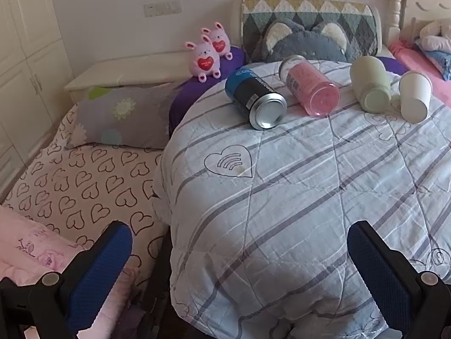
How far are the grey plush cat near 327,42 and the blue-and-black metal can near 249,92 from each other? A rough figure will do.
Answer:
32 inches
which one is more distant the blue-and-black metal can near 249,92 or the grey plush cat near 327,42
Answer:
The grey plush cat
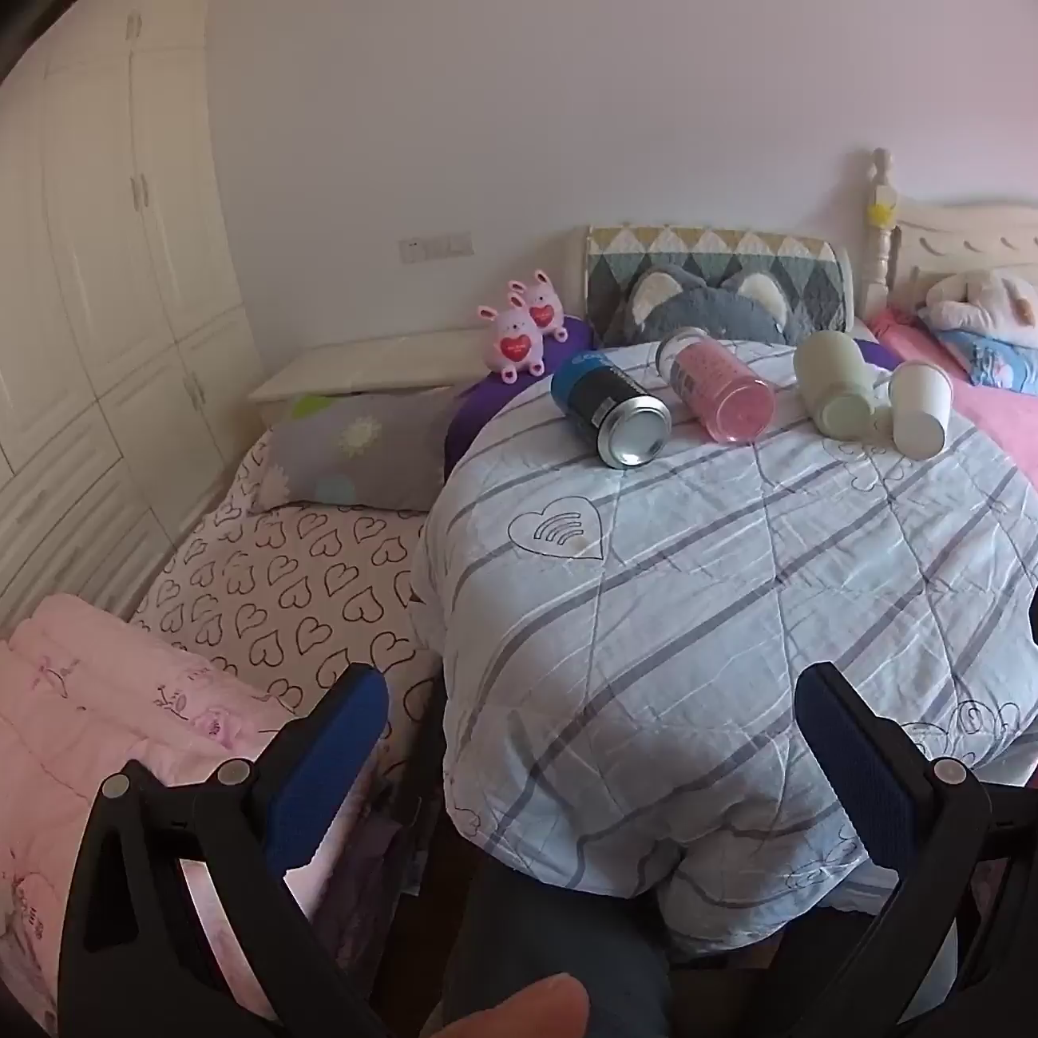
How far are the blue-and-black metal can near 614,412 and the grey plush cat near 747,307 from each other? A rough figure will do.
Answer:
33 inches
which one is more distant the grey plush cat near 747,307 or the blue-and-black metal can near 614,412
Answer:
The grey plush cat
